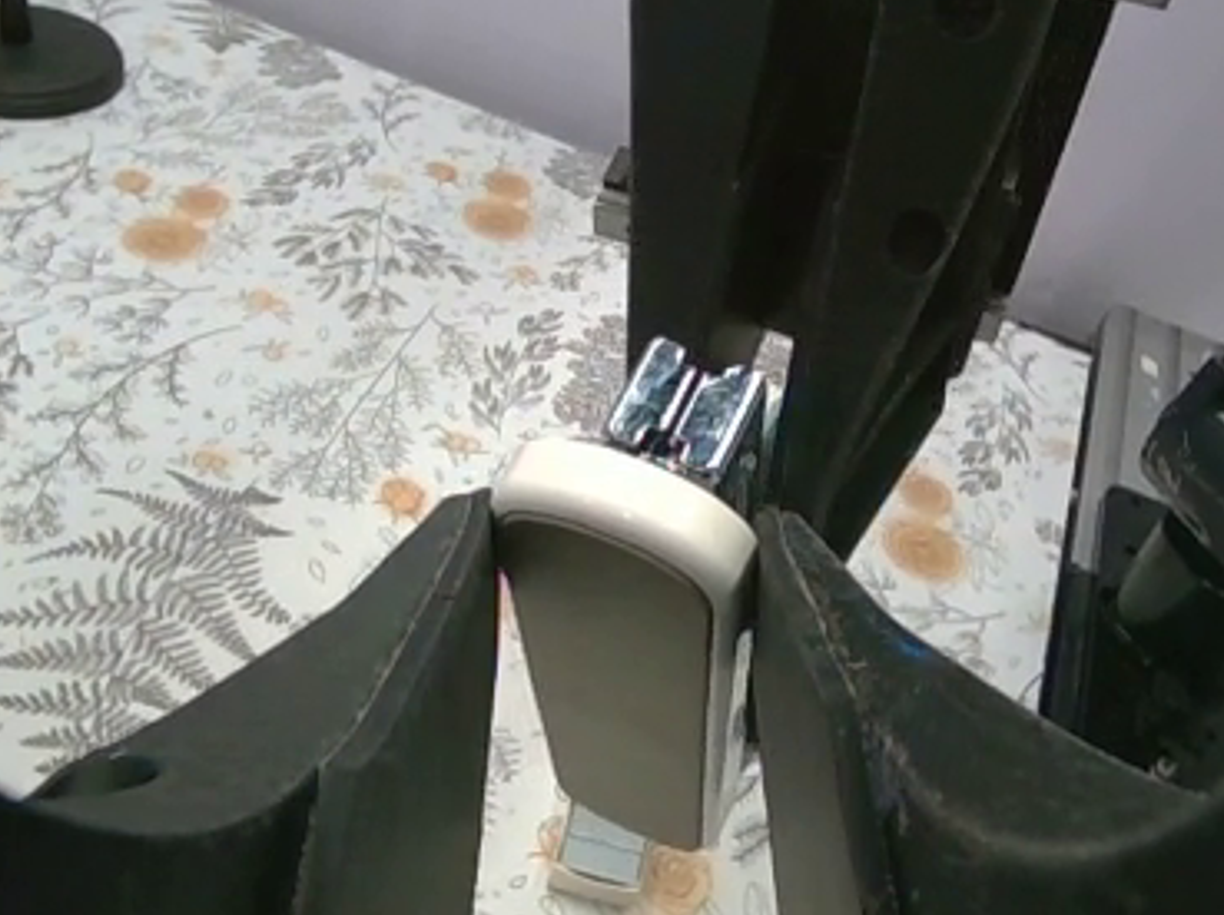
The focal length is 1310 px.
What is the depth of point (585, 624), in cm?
14.1
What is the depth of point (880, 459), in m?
0.222
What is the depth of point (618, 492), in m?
0.130
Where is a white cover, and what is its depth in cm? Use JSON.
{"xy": [628, 681], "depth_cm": 14.6}
